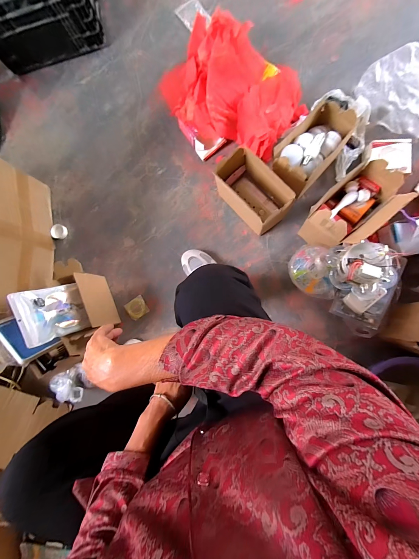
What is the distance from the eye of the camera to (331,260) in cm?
62.6

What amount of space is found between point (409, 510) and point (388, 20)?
125.7 cm

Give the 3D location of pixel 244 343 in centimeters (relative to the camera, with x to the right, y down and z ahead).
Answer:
(3.8, 7.0, 25.2)

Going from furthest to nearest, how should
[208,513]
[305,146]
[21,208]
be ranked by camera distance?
[21,208] > [305,146] > [208,513]

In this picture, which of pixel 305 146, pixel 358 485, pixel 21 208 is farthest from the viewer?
pixel 21 208

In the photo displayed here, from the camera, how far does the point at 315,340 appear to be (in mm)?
236

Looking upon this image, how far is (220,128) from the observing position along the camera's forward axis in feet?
2.486

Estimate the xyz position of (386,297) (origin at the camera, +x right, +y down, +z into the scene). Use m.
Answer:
(0.475, 0.047, 0.627)

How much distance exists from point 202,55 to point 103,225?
633mm

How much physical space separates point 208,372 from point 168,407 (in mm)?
205

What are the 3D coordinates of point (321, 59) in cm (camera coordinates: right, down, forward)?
(37.8, -74.2, 79.0)

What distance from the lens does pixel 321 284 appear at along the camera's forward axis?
65.9 centimetres

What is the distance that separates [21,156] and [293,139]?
1.022 metres

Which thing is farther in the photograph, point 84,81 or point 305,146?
point 84,81

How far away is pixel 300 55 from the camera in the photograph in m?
0.807

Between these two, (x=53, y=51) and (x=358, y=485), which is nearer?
(x=358, y=485)

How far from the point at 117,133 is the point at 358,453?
42.06 inches

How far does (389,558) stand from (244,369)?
0.497 ft

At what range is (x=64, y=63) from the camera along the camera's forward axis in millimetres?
961

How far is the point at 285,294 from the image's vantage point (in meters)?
0.741

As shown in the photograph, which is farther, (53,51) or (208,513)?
(53,51)

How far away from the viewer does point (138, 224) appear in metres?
0.820

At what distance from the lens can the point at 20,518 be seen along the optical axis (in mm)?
380
